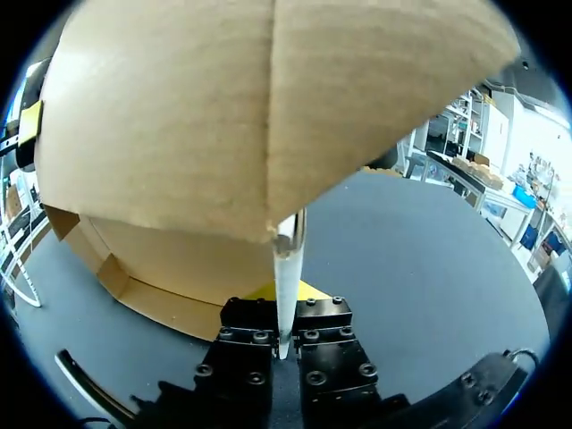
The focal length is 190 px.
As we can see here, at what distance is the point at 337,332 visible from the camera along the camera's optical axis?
0.209 ft

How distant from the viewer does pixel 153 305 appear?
13.2 centimetres

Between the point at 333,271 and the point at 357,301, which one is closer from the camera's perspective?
the point at 357,301

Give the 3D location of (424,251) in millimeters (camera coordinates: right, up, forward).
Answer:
(190, -52, 209)

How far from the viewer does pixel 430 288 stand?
157mm

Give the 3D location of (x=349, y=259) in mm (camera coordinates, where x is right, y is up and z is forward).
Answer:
(72, -52, 206)

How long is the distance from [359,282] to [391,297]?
39 millimetres

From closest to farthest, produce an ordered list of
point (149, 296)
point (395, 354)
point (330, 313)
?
1. point (330, 313)
2. point (395, 354)
3. point (149, 296)

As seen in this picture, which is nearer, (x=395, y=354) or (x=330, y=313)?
(x=330, y=313)

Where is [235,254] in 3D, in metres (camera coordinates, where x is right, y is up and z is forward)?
(-0.030, -0.023, 0.105)

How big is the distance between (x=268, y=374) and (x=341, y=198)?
323 mm

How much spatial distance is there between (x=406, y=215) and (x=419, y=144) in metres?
2.805

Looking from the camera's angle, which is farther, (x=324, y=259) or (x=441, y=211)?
(x=441, y=211)

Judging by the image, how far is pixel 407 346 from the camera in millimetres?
108

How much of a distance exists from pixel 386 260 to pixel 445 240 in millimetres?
141

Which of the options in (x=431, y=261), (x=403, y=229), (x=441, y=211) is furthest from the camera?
(x=441, y=211)

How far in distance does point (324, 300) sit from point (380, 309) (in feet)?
0.340

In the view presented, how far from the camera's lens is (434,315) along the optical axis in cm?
12.6

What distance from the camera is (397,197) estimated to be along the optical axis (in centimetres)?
35.1

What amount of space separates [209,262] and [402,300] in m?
0.180

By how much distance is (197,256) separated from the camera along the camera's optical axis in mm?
110

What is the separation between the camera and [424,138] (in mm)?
2046

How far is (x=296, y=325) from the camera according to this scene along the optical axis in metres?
0.074
